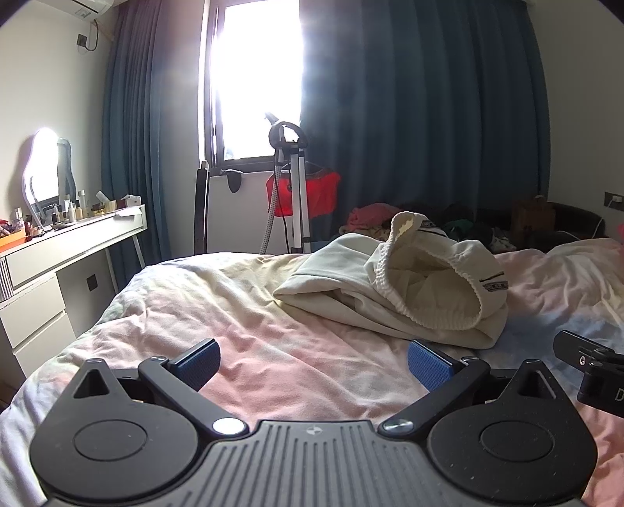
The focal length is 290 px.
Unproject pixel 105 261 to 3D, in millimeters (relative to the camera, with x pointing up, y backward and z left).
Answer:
(76, -1775, 1556)

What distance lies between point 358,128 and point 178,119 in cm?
141.5

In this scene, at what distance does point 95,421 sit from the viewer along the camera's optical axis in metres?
0.049

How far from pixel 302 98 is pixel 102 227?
145.0cm

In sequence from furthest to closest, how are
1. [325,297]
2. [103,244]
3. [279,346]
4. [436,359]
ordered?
[103,244] → [325,297] → [279,346] → [436,359]

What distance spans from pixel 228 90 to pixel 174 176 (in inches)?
31.01

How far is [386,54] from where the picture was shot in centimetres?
146.0

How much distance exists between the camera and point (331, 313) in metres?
0.471

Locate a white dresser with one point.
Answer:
(58, 257)

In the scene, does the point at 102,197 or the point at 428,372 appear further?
the point at 102,197

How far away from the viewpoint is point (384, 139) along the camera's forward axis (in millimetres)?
1661

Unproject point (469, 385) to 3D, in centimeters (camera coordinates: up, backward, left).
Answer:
(-3.5, -7.5, -4.8)

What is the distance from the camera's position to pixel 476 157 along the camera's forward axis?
1599 millimetres

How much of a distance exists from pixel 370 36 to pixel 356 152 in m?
0.863

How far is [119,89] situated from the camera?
1700mm

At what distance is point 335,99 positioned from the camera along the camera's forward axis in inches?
63.27

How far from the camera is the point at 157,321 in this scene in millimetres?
426

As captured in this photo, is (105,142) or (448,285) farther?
(105,142)

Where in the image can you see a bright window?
[255, 77]
